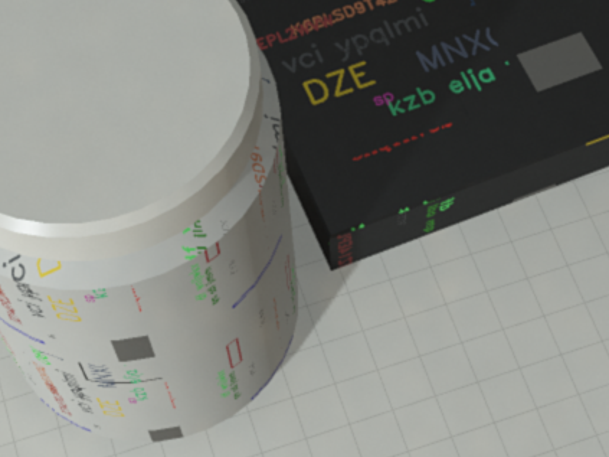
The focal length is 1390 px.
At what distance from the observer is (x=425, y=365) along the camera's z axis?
15.74 inches

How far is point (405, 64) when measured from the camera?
1.382 ft

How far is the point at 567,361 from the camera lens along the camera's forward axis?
1.308 ft

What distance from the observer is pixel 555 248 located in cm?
41.6

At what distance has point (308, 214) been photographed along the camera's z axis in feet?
1.36

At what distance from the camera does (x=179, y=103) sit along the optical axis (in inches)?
11.64

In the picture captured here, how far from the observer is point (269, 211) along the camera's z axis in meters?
0.32

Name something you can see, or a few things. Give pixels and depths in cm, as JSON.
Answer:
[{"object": "jar", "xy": [110, 180], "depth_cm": 28.7}, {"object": "box", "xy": [523, 38], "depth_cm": 42.4}]
